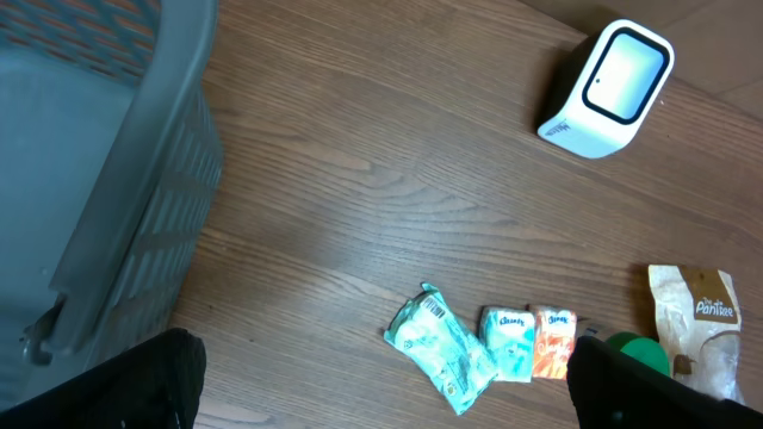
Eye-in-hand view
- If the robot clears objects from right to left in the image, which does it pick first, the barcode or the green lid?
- the green lid
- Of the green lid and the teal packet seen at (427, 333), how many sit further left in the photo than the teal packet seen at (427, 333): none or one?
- none
